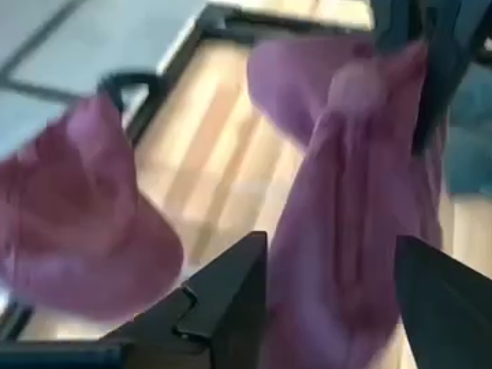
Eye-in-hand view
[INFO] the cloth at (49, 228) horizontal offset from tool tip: left by 8.7 in
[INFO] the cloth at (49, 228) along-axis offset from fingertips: 9.2 in
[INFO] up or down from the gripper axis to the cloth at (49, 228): down
